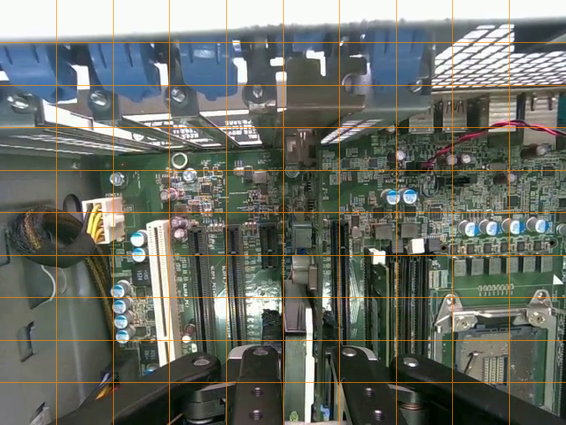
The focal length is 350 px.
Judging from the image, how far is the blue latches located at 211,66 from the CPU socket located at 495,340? The Euclidean distance from the blue latches located at 211,66 to the CPU socket located at 495,340 measures 0.227 metres.
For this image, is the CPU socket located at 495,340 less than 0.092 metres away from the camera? nope
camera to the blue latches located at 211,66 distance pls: The range from the camera to the blue latches located at 211,66 is 0.078 metres.
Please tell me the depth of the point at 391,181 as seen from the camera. The point at 391,181 lies at roughly 0.202 metres from the camera.
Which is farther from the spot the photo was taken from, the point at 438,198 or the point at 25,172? Of the pair the point at 438,198 and the point at 25,172, the one farther out is the point at 438,198.
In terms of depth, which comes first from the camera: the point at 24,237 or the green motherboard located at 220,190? From the camera's viewpoint, the closer of the point at 24,237 and the green motherboard located at 220,190 is the point at 24,237.
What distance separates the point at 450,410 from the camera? The scene depth at the point at 450,410 is 0.085 metres.
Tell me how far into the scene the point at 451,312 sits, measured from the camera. Relative to the camera, the point at 451,312 sits at a depth of 0.210 metres.
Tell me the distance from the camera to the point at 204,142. The distance from the camera to the point at 204,142 is 0.175 metres.
